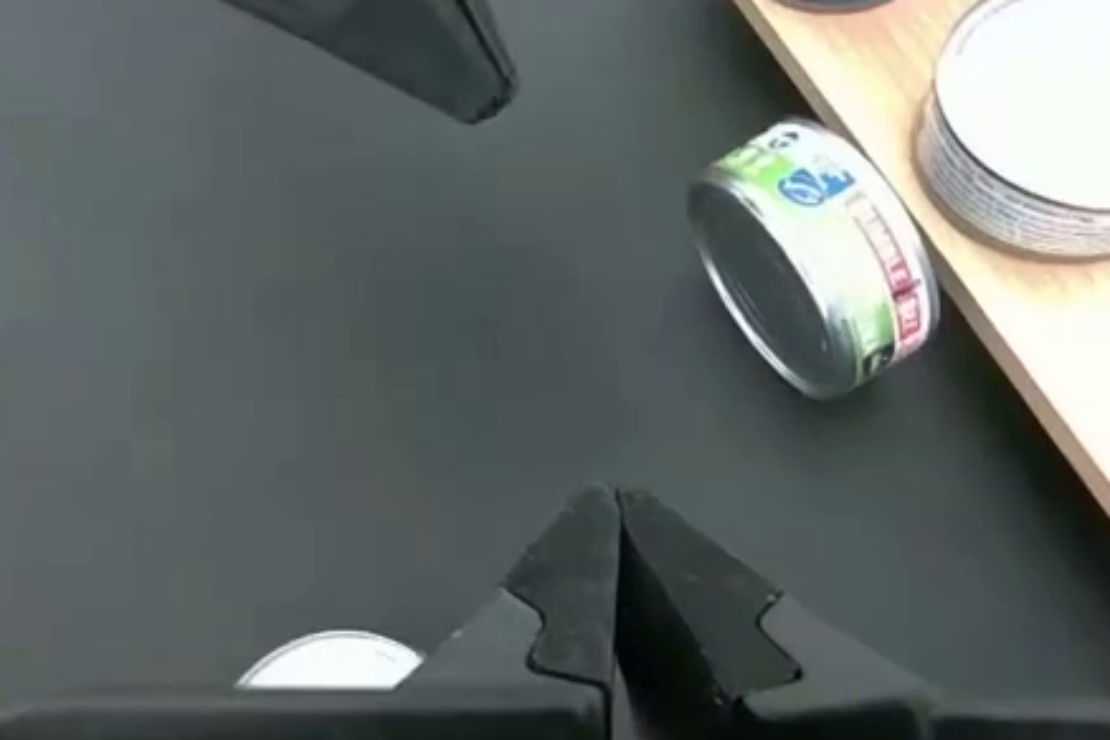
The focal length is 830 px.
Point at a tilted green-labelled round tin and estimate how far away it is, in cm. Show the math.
Position in the image: (819, 257)
Edge pixels: (743, 146), (886, 367)
Span in pixels = √((886 - 743)² + (367 - 146)²) = 263 px
Physical span ≈ 7.9 cm
Distance from the camera = focal length · physical span / span in pixels = 830 · 7.9 / 263 = 24.9 cm
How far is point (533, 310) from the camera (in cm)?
31.9
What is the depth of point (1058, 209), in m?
0.226
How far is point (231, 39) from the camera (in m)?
0.397
